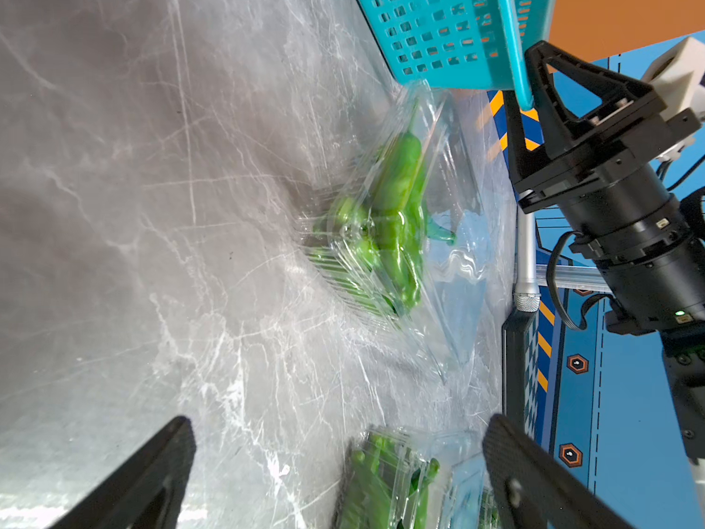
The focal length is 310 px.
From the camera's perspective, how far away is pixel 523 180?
0.264 meters

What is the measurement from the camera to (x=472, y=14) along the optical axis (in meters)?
0.200

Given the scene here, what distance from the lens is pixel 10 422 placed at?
0.105 m

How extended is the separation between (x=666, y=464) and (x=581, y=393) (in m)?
0.162

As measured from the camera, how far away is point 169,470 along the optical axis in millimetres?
78

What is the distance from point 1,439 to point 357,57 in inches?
10.77

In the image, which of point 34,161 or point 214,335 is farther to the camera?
point 214,335

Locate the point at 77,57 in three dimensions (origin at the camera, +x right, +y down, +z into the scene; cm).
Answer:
(-10.3, -7.3, 11.1)

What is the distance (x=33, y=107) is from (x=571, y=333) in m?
1.012

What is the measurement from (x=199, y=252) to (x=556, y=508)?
6.09 inches

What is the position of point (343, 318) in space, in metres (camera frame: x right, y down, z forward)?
(-0.008, 0.038, 0.241)

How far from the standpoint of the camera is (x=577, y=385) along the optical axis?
0.770m

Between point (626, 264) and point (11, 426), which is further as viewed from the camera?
point (626, 264)

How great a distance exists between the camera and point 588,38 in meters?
0.415

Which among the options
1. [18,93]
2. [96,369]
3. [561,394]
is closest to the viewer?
[18,93]

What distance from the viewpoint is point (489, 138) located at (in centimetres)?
50.6

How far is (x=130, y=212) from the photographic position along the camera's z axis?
128 mm

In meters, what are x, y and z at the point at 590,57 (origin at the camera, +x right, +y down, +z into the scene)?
(0.324, -0.266, 0.430)

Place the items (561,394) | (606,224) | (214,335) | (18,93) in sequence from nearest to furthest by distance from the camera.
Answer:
1. (18,93)
2. (214,335)
3. (606,224)
4. (561,394)

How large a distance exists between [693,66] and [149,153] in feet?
1.148

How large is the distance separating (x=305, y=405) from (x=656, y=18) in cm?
56.0

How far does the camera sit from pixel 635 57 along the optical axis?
41.7 cm

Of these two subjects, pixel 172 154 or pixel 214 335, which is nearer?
pixel 172 154
